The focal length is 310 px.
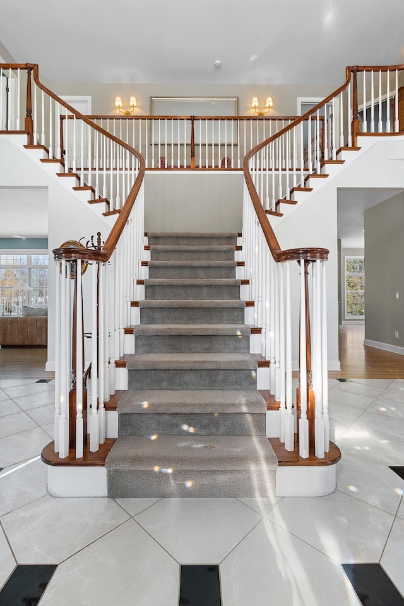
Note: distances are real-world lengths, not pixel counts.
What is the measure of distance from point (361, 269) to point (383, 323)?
19.9 feet

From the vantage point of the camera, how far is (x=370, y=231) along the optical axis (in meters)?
6.44

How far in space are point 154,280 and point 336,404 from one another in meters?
1.97

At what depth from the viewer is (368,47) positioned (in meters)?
5.30

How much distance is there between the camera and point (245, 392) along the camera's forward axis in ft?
6.27

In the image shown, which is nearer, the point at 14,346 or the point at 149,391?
the point at 149,391

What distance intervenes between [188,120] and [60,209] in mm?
2863

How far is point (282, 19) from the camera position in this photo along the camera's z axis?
4785 millimetres

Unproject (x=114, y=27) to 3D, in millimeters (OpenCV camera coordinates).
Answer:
(-1362, -4294, 4895)

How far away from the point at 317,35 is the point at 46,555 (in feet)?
22.9

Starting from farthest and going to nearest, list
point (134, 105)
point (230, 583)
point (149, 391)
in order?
1. point (134, 105)
2. point (149, 391)
3. point (230, 583)

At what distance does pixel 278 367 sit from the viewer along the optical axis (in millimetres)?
1798

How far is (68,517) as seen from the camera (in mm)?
1327

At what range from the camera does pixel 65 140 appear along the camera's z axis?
5262 millimetres

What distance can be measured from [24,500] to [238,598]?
1.05 meters

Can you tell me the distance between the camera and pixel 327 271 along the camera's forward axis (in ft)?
14.0

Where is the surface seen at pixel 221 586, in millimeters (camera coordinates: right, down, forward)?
(62, 919, 1018)

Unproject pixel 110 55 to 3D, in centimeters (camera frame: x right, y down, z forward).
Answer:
(-160, -433, 550)

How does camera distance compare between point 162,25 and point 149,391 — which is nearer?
point 149,391

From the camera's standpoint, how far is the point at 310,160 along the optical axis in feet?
13.5

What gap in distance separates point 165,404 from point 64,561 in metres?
0.77

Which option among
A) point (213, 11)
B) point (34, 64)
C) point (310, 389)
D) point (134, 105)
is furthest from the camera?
point (134, 105)

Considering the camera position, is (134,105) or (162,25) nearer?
(162,25)
